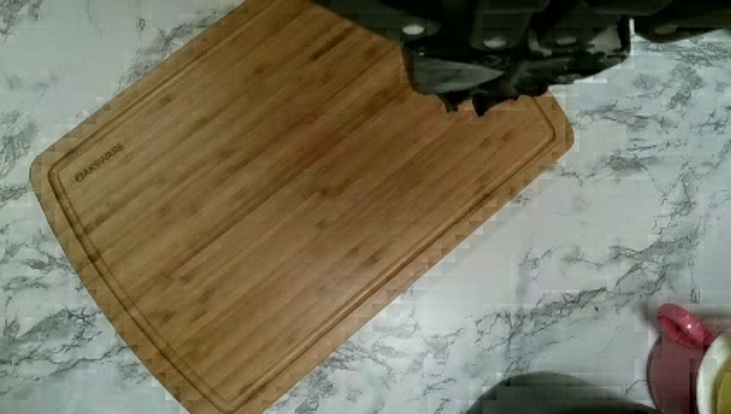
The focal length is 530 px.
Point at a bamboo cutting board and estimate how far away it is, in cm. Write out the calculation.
Pixel: (285, 207)
Edge pixels: (189, 44), (400, 291)
Apparent size = sqrt((400 - 189)^2 + (291 - 44)^2) = 325 px
Actual size: about 29.1 cm
Distance from the camera = focal length * actual size / apparent size = 530 * 29.1 / 325 = 47.5 cm
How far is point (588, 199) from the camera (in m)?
0.476
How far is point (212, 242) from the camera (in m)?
0.453
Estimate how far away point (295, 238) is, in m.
0.453
